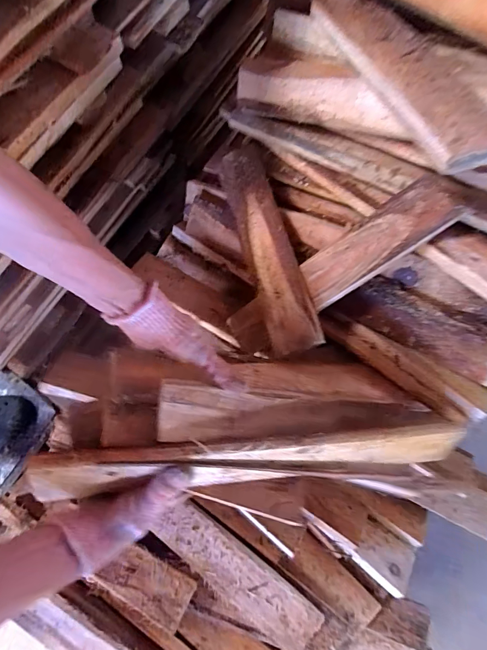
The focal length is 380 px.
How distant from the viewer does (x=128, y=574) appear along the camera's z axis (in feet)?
1.76

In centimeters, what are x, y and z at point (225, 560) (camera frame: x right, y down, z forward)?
(-2.5, 33.5, 54.2)

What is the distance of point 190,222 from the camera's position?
59.8 centimetres

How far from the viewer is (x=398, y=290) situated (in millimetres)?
503

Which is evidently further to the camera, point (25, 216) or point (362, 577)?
point (362, 577)

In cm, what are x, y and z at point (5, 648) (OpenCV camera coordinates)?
(-76.4, 103.6, 122.3)

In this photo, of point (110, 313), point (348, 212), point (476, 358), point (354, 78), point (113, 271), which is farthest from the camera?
point (348, 212)

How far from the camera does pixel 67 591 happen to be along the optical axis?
0.55 meters

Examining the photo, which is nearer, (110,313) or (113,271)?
(113,271)

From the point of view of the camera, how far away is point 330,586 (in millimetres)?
573

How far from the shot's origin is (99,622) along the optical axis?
54.5cm

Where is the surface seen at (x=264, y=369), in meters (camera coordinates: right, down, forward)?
(0.025, 0.055, 0.471)

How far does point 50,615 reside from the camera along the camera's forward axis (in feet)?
1.78

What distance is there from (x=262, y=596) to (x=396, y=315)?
1.411 feet

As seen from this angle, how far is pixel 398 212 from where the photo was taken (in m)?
0.43

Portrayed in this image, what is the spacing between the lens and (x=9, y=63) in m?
0.40

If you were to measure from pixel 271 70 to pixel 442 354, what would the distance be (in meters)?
0.43

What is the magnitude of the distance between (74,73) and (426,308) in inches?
20.23

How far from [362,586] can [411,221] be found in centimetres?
54.0

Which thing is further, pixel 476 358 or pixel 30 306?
pixel 30 306

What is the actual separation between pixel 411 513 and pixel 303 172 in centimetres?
53.4

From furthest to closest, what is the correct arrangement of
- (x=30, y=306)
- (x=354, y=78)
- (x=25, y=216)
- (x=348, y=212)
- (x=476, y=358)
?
1. (x=30, y=306)
2. (x=348, y=212)
3. (x=476, y=358)
4. (x=354, y=78)
5. (x=25, y=216)

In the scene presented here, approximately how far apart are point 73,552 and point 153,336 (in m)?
0.21
